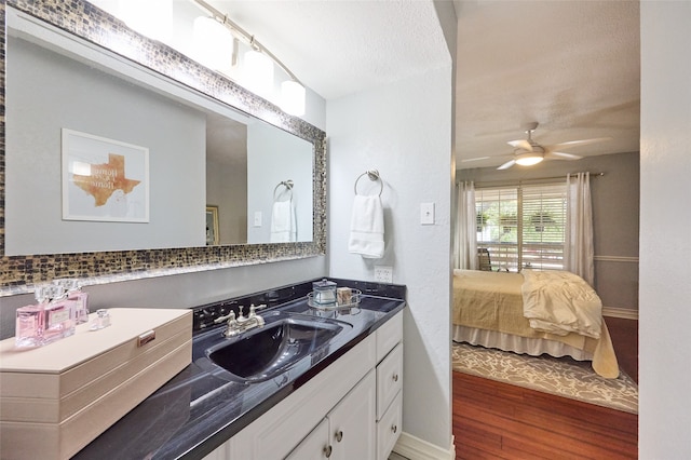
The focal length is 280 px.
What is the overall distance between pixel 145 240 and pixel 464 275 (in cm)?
354

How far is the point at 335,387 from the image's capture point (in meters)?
0.96

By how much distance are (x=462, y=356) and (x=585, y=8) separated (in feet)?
9.04

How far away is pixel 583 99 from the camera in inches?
97.3

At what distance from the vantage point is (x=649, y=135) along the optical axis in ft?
3.07

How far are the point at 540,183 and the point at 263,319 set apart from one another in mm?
5087

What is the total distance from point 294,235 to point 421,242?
735 millimetres

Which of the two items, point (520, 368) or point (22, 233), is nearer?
point (22, 233)

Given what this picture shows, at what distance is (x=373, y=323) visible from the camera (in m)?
1.21

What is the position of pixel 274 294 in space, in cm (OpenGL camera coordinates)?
(-37, -33, -144)

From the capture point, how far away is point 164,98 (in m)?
1.02

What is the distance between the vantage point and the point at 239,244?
131 cm

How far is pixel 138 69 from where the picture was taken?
3.07 feet

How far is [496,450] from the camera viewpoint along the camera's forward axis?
162 centimetres

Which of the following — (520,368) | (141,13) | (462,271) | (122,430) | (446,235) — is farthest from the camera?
(462,271)

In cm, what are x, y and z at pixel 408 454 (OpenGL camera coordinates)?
(35, -124, -154)

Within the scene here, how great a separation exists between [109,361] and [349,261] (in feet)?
4.40

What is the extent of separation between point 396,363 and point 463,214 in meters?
4.32

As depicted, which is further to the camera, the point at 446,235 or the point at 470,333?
the point at 470,333

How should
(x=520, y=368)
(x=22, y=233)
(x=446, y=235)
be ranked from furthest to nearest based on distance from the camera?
(x=520, y=368), (x=446, y=235), (x=22, y=233)

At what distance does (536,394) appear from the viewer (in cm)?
215

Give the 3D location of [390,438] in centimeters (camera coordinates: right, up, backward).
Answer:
(23, -105, -140)
